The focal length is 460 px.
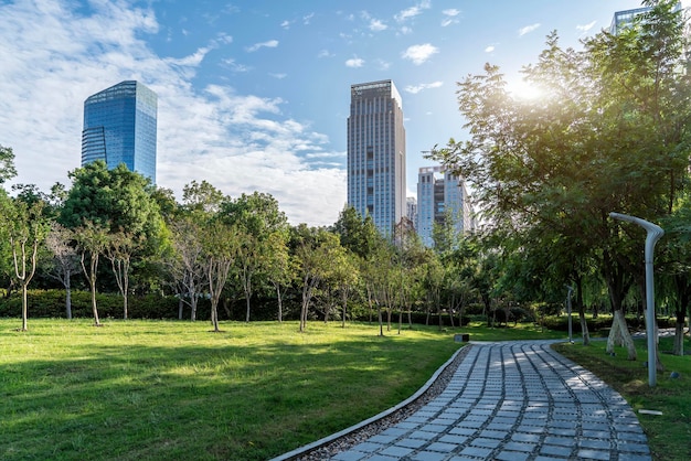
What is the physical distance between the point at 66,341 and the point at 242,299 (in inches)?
800

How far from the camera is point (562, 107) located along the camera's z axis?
1080 centimetres

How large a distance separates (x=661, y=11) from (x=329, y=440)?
10.3 m

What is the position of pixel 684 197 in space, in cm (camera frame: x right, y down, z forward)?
(820, -79, 1123)

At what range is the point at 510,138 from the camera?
11641 millimetres

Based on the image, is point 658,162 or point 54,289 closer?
point 658,162

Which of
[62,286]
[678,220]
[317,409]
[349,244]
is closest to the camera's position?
[317,409]

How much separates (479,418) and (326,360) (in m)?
5.29

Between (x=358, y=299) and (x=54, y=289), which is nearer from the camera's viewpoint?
(x=54, y=289)

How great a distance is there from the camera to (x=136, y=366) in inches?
356

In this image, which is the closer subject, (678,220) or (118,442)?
(118,442)

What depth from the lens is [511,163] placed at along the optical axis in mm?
11250

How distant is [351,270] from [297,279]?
683 centimetres

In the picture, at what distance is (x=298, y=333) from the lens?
18203 mm

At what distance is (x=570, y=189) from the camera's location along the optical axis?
10.2 m

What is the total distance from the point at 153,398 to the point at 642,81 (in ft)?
39.1

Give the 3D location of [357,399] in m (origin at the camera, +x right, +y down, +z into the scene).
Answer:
(0.19, 2.73, 7.49)

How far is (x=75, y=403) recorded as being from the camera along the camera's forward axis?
253 inches

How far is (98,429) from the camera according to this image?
5.39 meters

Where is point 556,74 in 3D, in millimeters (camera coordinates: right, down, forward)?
(5038, -3723, 11078)

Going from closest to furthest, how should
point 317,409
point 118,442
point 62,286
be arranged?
point 118,442 → point 317,409 → point 62,286

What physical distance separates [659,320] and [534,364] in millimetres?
29749

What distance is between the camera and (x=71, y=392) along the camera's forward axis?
7.00 metres
